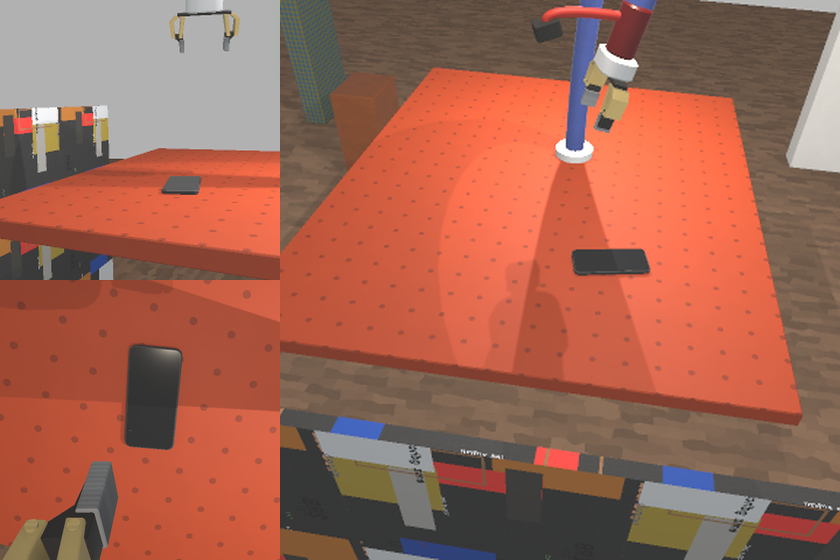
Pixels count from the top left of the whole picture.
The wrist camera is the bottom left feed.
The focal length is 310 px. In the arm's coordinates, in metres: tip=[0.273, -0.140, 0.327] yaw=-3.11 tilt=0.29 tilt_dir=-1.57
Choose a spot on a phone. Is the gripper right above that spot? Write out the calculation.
Phone: pixel (152, 396)
Going straight down, the gripper lands at: (188, 366)
Error right in the image ≈ -0.048 m
Error up in the image ≈ -0.039 m
Image right, in the arm's axes = (cos(yaw), sin(yaw)) = (cos(-3.11), sin(-3.11)) = (-1.000, -0.032)
Image up, in the arm's axes = (-sin(yaw), cos(yaw)) = (0.032, -1.000)
Move = error right · image right + error up · image up = -0.048 · (-1.000, -0.032) + (-0.039) · (0.032, -1.000) = (0.047, 0.041) m
Goal = tip + move = (0.273, -0.140) + (0.047, 0.041) = (0.320, -0.099) m
Distance to move = √(0.047² + 0.041²) = 0.062 m
Lined up (within 0.02 m)? 0.062 ≥ 0.02, so no
